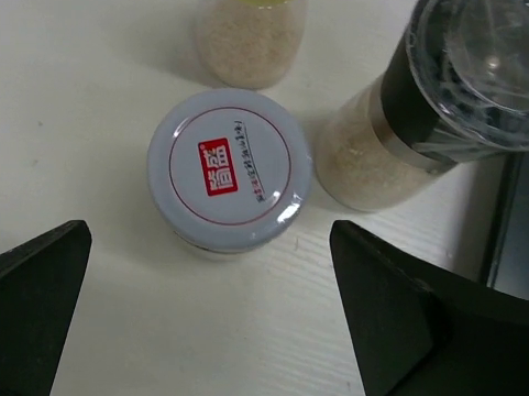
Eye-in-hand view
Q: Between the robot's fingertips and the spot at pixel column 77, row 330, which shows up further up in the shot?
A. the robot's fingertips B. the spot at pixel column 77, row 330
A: A
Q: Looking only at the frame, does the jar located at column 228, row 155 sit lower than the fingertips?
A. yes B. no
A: B
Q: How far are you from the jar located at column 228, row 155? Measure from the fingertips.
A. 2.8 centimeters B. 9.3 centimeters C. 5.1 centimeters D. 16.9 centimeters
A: A
